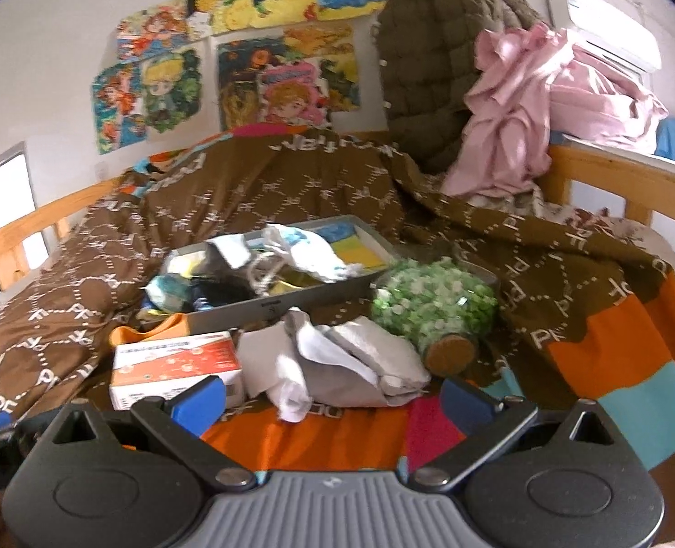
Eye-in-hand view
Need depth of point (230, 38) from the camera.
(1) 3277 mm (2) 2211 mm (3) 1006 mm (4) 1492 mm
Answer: 3
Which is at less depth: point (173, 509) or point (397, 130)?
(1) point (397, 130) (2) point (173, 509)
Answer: 2
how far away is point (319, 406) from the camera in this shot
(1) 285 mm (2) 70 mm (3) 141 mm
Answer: 1
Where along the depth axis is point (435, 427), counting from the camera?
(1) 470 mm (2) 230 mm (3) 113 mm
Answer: 2
